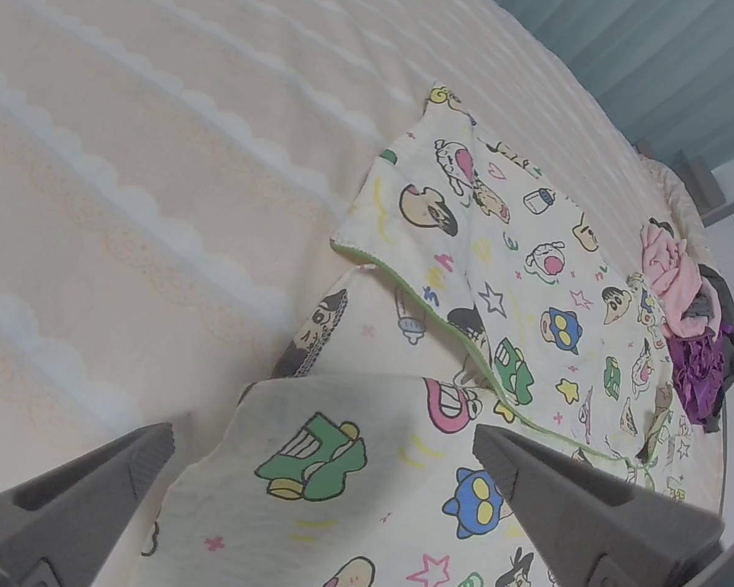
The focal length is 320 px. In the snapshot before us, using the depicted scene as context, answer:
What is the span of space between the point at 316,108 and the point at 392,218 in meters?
0.108

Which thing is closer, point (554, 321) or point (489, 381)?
point (489, 381)

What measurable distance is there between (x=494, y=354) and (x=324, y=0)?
1.313 ft

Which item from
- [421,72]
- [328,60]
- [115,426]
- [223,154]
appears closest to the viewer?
[115,426]

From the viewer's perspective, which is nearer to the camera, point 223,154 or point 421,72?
point 223,154

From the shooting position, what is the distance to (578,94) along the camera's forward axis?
755mm

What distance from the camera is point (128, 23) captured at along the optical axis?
5.95 inches

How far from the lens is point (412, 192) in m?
0.186

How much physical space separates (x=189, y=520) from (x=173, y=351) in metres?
0.069

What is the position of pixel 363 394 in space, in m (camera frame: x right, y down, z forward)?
(-0.001, 0.048, 0.150)

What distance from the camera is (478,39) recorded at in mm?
468

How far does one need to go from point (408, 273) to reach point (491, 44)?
599 millimetres

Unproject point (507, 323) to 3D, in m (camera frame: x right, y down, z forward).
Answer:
(0.102, 0.022, 0.226)

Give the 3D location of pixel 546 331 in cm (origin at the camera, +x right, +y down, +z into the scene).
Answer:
(14.8, 3.2, 24.9)

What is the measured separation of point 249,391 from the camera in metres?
0.129

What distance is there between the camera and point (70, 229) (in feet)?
0.352

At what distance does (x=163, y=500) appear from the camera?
0.315ft

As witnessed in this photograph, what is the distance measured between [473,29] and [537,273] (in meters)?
0.527

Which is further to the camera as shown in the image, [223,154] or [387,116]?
[387,116]

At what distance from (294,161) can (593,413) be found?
1.061 feet

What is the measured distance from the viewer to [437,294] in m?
0.172

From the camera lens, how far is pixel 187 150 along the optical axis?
0.492ft

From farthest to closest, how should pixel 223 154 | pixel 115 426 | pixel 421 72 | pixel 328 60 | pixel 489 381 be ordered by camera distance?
pixel 421 72 > pixel 328 60 > pixel 489 381 > pixel 223 154 > pixel 115 426
